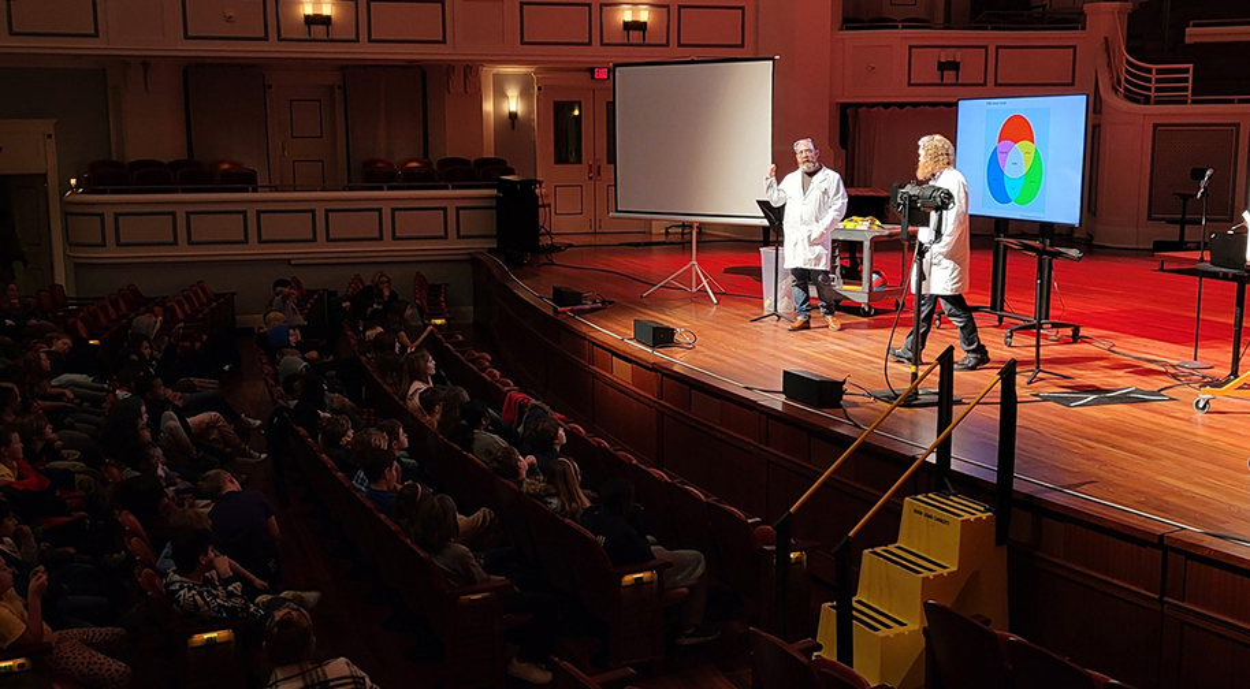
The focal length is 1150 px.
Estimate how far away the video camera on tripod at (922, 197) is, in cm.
523.0
